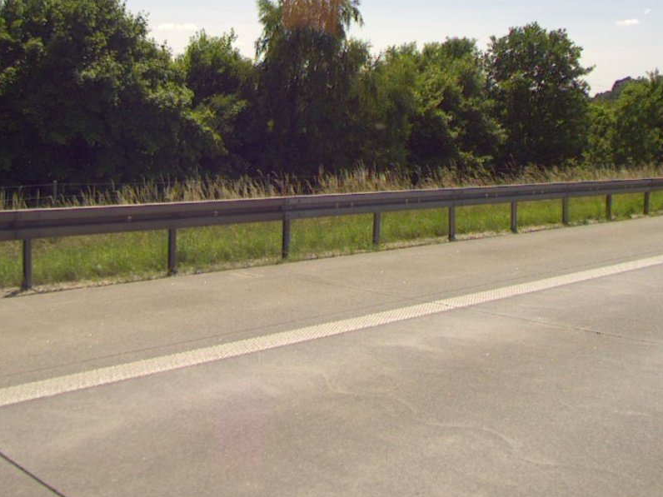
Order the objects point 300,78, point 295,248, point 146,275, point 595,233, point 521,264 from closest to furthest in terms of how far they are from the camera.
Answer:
1. point 146,275
2. point 521,264
3. point 295,248
4. point 595,233
5. point 300,78

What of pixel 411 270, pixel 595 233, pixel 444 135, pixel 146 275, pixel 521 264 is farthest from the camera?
pixel 444 135

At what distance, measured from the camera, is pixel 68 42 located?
97.4 ft

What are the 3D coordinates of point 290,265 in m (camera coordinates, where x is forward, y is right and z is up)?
(10.22, -0.52, -0.20)

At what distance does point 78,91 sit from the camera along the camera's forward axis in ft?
98.1

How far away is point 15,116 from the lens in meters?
30.1

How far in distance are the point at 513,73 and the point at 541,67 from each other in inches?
222

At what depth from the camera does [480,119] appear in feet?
175

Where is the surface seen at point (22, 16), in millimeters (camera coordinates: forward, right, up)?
(32972, -13039, 9396)

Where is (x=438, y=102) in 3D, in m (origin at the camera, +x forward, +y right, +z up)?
(48.77, 6.12, 8.16)

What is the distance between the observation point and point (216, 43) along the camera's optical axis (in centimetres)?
3881

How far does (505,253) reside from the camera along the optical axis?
38.9 feet

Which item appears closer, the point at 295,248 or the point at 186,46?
the point at 295,248

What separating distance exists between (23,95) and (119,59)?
4663 millimetres

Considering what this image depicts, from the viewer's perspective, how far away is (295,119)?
37179 millimetres

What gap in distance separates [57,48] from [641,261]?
24500 mm

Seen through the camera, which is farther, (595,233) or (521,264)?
(595,233)

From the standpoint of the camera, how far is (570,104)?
55262 mm

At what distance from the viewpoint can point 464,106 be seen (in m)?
49.4

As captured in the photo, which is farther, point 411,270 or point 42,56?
point 42,56

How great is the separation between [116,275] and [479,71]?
5088 cm

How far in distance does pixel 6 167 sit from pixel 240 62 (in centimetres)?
1184

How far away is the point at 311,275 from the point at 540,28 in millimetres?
51067
